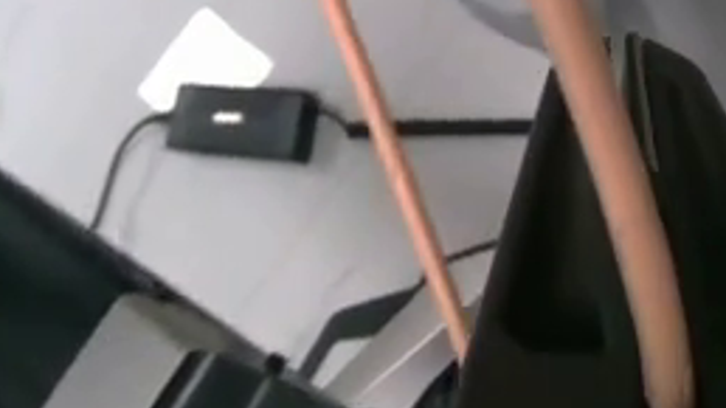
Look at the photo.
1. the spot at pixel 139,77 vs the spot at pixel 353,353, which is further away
spot at pixel 139,77
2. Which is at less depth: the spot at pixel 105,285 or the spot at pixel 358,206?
spot at pixel 105,285
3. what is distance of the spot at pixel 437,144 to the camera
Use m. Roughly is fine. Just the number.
1.2
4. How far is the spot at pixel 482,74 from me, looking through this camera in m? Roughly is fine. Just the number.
1.2
